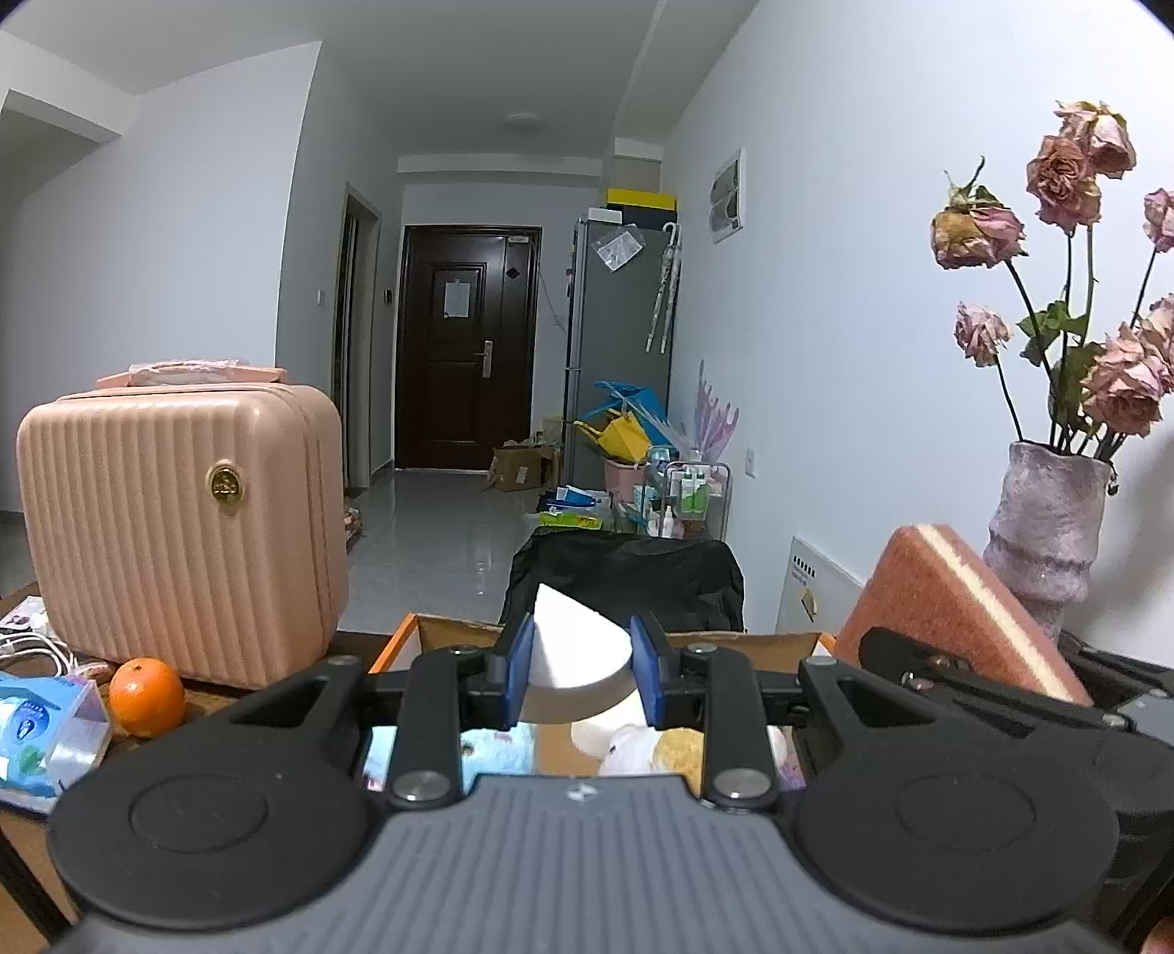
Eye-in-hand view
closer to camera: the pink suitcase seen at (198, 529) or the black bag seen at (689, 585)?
The pink suitcase.
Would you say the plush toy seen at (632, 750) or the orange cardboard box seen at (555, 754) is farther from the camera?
The orange cardboard box.
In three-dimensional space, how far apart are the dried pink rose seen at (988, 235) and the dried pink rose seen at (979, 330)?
About 237 mm.
